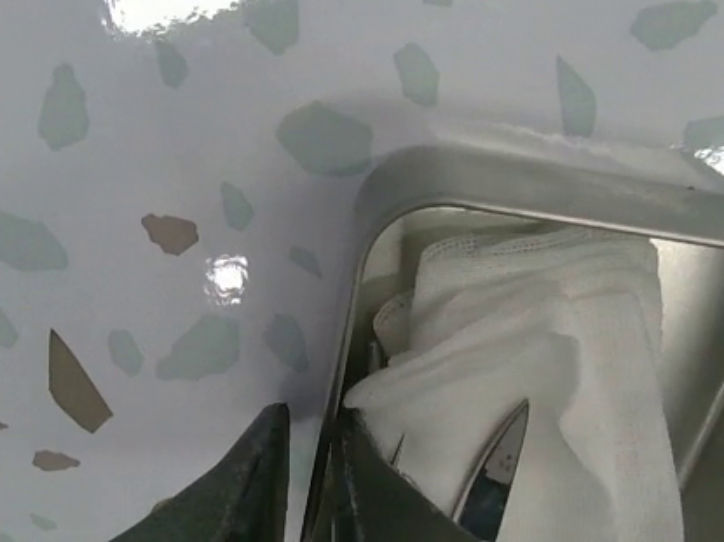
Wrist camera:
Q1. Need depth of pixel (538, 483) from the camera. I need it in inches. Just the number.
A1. 5.5

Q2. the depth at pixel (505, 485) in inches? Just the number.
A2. 5.6

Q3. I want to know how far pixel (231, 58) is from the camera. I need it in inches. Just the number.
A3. 4.7

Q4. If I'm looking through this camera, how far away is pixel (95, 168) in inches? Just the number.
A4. 5.1

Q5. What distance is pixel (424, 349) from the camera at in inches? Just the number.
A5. 5.3

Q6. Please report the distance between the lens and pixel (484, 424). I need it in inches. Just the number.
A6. 5.4

